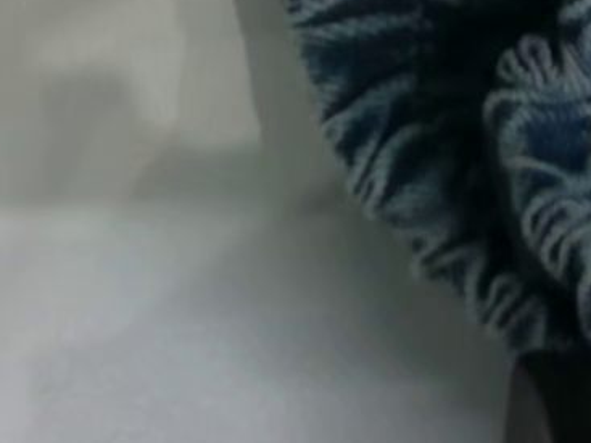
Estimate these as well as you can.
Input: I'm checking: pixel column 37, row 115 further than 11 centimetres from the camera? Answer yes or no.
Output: Yes.
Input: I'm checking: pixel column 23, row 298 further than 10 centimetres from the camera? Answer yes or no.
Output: Yes.
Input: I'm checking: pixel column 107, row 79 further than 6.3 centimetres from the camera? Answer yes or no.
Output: Yes.
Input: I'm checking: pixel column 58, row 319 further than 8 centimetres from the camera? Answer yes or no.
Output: Yes.
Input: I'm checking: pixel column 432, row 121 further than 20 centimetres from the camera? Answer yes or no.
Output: No.
